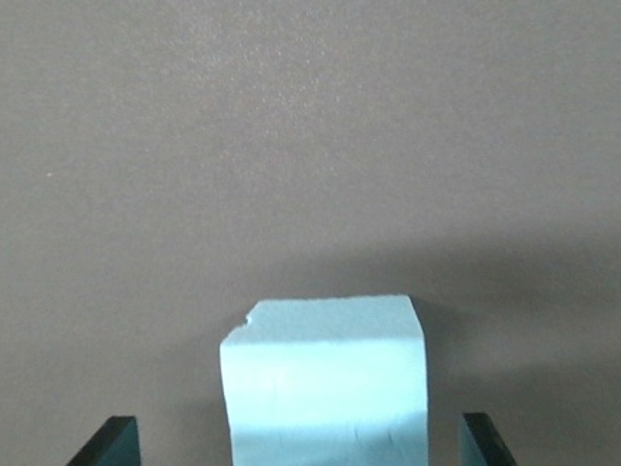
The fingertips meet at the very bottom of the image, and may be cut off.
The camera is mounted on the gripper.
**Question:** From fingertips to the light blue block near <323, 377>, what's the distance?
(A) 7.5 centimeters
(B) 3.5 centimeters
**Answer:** (B) 3.5 centimeters

